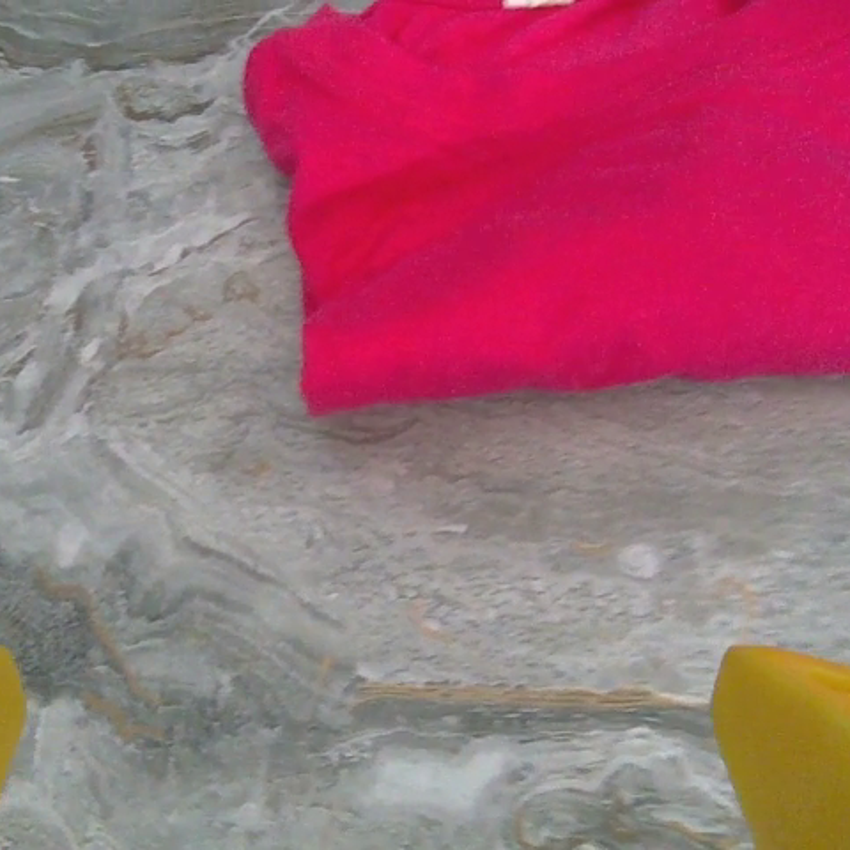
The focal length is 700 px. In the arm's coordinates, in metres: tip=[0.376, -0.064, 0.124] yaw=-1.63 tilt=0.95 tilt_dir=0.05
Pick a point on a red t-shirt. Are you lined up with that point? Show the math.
Red t-shirt: pixel (611, 195)
Where the gripper would land if lowered vertically: (423, 744)
Offset right in the picture ≈ 0.063 m
Offset up in the picture ≈ 0.138 m
Picture right, in the arm's axes = (cos(yaw), sin(yaw)) = (cos(-1.63), sin(-1.63)) = (-0.059, -0.998)
Picture up, in the arm's axes = (-sin(yaw), cos(yaw)) = (0.998, -0.059)
Move = offset right × picture right + offset up × picture up = 0.063 × (-0.059, -0.998) + 0.138 × (0.998, -0.059) = (0.134, -0.071) m
New position = tip + move = (0.376, -0.064) + (0.134, -0.071) = (0.510, -0.135) m
Length of the move = √(0.134² + (-0.071)²) = 0.152 m
Lined up (within 0.02 m)? 0.152 ≥ 0.02, so no
